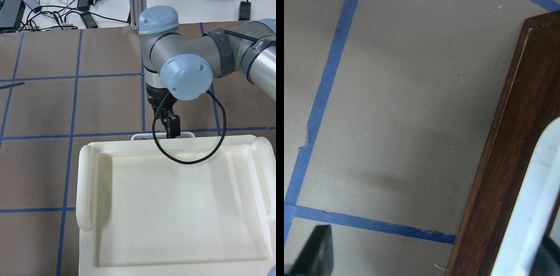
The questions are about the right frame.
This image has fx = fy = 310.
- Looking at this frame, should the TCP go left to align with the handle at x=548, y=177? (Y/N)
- N
